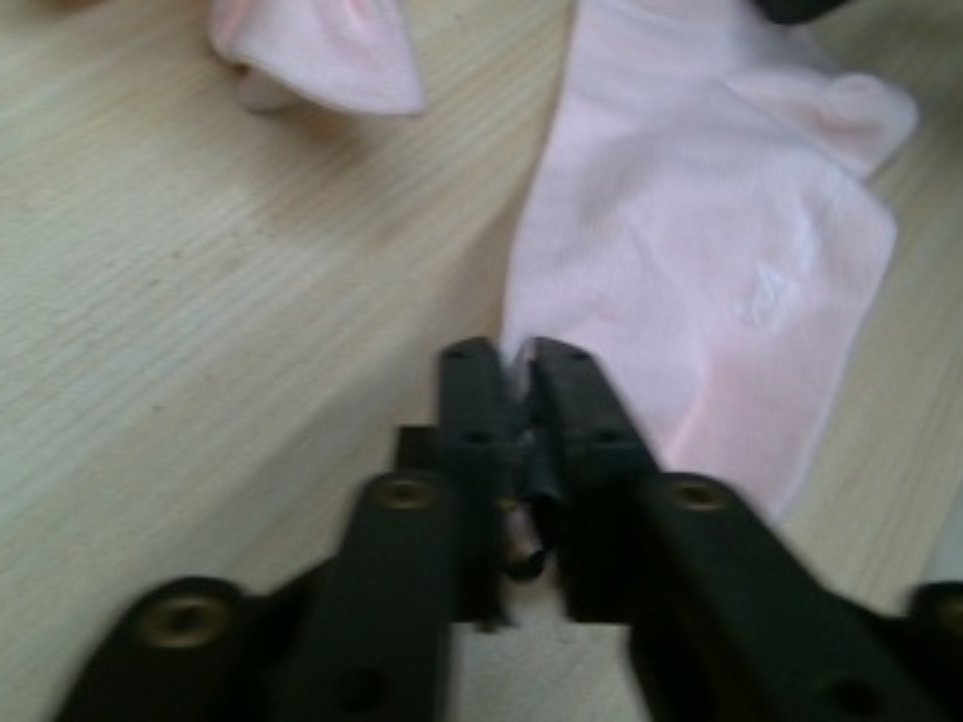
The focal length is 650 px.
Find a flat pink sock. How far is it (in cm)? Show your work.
Position in the image: (702, 272)
Edges: (538, 170), (868, 303)
Span in the image = √((868 − 538)² + (303 − 170)²) = 356 px
Physical span ≈ 7.6 cm
Depth = focal length × physical span / span in the image = 650 × 7.6 / 356 = 13.9 cm
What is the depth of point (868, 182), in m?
0.18
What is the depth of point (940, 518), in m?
0.15
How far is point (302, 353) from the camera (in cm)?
11.8
